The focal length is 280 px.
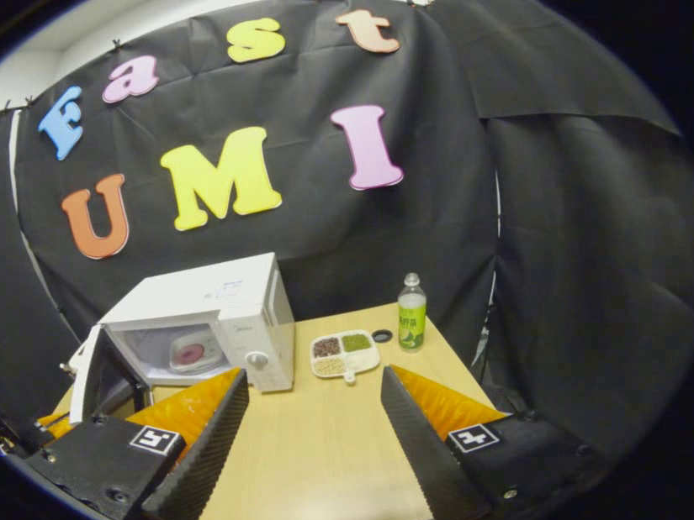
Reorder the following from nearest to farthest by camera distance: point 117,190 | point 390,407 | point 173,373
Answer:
point 390,407 → point 173,373 → point 117,190

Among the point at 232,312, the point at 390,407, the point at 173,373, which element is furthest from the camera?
the point at 173,373

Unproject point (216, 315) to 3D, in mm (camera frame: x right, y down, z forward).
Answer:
(-239, 117, 445)

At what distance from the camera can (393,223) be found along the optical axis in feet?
2.785

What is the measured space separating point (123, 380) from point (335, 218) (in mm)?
791

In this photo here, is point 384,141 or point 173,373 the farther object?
point 384,141

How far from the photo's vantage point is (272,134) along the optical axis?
0.703m

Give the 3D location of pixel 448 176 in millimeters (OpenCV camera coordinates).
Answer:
(350, -315, 821)

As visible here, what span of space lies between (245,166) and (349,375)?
27.75 inches

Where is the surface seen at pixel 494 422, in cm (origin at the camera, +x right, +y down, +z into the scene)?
(5.8, 6.6, 7.0)

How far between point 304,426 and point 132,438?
0.487 m

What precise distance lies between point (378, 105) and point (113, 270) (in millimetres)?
1119

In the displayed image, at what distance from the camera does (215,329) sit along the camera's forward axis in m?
0.461

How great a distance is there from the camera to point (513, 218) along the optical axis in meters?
0.824

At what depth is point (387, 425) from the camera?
0.412 m

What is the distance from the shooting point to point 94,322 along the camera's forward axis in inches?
29.19

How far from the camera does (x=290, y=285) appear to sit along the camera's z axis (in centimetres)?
85.8

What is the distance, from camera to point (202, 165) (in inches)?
27.07

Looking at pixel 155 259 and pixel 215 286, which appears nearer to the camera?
pixel 215 286

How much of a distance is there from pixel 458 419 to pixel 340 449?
425 millimetres

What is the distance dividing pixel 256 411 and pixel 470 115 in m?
1.170

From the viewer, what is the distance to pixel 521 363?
2.939ft

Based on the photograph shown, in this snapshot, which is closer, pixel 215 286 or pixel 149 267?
pixel 215 286
